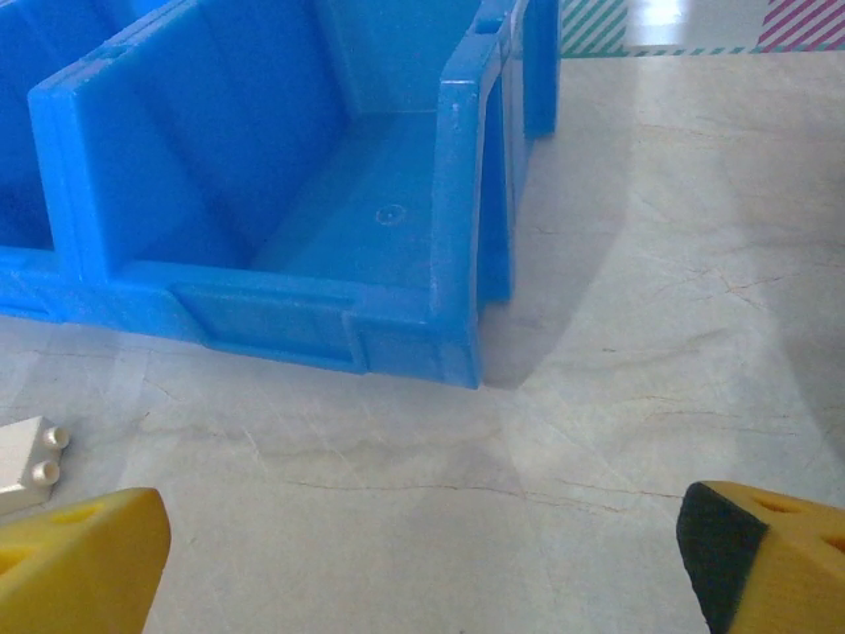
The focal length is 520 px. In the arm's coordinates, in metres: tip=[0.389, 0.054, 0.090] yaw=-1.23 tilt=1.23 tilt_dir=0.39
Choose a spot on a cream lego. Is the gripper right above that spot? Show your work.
Cream lego: at (27, 462)
Going straight down, the gripper lands at: (464, 627)
Offset right in the image ~ -0.163 m
Offset up in the image ~ 0.058 m
Image right, in the arm's axes = (cos(yaw), sin(yaw)) = (cos(-1.23), sin(-1.23)) = (0.334, -0.942)
Image up, in the arm's axes = (-sin(yaw), cos(yaw)) = (0.942, 0.334)
Move = offset right * image right + offset up * image up = -0.163 * (0.334, -0.942) + 0.058 * (0.942, 0.334) = (0.000, 0.173) m
Goal = tip + move = (0.389, 0.054) + (0.000, 0.173) = (0.389, 0.227) m
Distance to move = sqrt(0.000**2 + 0.173**2) = 0.173 m
Lined up (within 0.02 m)? 0.173 >= 0.02, so no
